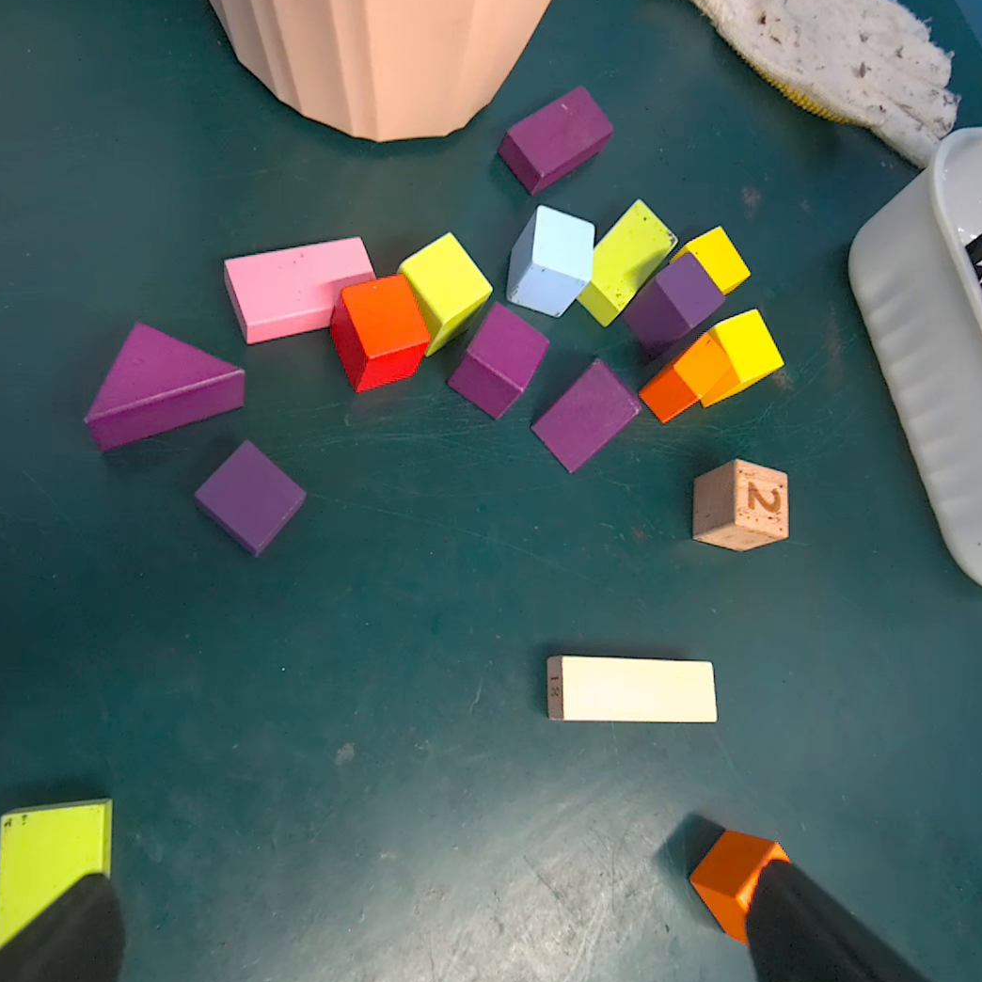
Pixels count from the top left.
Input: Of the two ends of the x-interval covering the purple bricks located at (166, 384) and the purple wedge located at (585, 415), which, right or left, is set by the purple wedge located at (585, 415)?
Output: Right
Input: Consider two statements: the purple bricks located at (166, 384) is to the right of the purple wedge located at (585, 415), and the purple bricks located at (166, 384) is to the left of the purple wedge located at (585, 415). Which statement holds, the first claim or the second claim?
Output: The second claim
